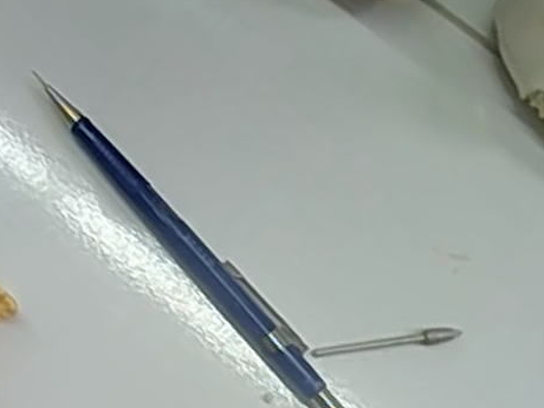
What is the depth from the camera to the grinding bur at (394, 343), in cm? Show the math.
Edge pixels: (307, 353), (460, 333)
Physical size parallel to the image plane ~ 4.7 cm
Size in the image = sqrt((460 - 307)**2 + (353 - 333)**2) = 154 px
Focal length ~ 860 px
Distance from the camera = focal length * physical size / size in the image = 860 * 4.7 / 154 = 26.2 cm
